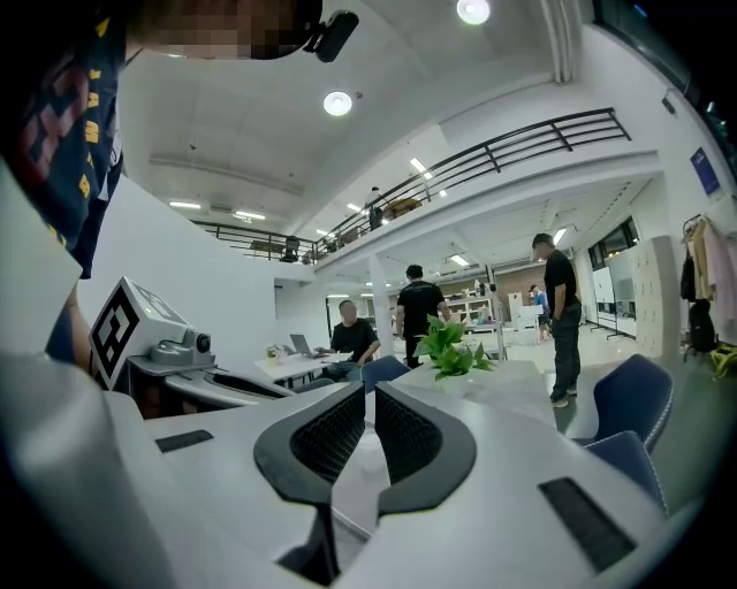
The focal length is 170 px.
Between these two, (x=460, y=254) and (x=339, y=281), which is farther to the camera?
(x=339, y=281)

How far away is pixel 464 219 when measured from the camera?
2.325 meters

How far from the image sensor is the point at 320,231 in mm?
8078

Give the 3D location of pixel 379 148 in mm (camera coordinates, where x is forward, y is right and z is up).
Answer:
(3407, 247, 3535)

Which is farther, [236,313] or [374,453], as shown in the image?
[236,313]

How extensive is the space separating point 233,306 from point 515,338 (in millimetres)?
6767

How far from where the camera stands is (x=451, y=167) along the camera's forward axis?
2509 mm

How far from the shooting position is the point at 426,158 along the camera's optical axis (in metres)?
4.374

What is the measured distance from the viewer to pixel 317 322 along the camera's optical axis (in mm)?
6213

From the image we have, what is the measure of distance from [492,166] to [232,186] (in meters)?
7.191

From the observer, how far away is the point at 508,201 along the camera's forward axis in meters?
1.840

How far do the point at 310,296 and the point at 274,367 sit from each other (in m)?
5.127

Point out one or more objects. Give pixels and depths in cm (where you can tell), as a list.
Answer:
- railed balcony (507,155)
- laptop (302,345): 156.6 cm

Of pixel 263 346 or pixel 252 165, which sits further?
pixel 252 165

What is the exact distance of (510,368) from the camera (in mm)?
679

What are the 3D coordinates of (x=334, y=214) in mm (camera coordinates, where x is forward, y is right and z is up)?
(6948, -1476, 3523)

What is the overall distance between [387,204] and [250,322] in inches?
144.89

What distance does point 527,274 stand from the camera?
502.1 cm
